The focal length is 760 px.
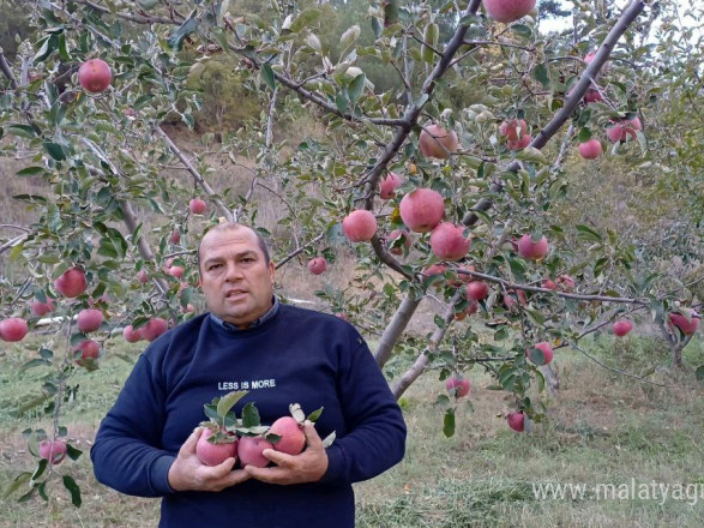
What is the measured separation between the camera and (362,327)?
8.80 feet

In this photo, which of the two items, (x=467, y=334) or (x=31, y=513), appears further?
(x=31, y=513)

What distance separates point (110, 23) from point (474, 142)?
2.58 ft

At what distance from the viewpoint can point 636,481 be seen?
4.38 meters

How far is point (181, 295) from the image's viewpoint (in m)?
1.97

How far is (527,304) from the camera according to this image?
6.34 feet

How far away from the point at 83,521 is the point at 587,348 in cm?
556

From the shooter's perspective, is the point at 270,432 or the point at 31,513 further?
the point at 31,513

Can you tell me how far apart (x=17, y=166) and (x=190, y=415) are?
1574 cm

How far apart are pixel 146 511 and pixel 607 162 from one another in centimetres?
470

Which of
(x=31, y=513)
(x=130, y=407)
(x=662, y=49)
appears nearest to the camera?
(x=130, y=407)

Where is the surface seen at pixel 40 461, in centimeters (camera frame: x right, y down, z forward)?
(-66, 42, 160)

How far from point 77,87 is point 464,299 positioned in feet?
3.59

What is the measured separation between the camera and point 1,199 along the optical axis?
549 inches

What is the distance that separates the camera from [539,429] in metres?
5.57

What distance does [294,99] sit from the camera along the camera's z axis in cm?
295

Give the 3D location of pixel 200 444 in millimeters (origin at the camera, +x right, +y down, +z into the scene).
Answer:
(-264, 315, 1327)

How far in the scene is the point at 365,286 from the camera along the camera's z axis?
2.87m

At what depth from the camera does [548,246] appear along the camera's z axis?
203 cm

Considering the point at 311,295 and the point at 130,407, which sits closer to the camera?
the point at 130,407

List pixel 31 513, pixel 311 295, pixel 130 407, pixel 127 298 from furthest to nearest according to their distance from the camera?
pixel 311 295 → pixel 31 513 → pixel 127 298 → pixel 130 407

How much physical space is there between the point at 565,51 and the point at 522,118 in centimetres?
18

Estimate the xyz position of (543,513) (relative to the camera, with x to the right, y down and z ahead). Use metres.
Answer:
(0.95, 1.24, 3.84)
